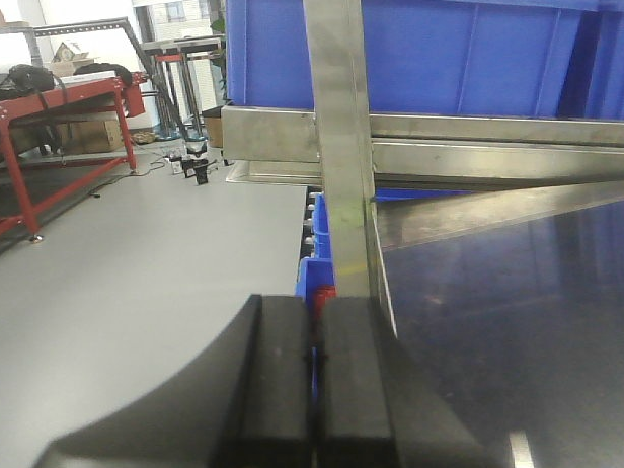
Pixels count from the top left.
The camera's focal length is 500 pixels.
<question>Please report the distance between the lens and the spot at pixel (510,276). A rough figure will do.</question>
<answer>Around 43 cm</answer>
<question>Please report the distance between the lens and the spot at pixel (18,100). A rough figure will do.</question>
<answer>Around 244 cm</answer>
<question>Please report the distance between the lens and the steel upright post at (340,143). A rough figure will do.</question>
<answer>Around 60 cm</answer>
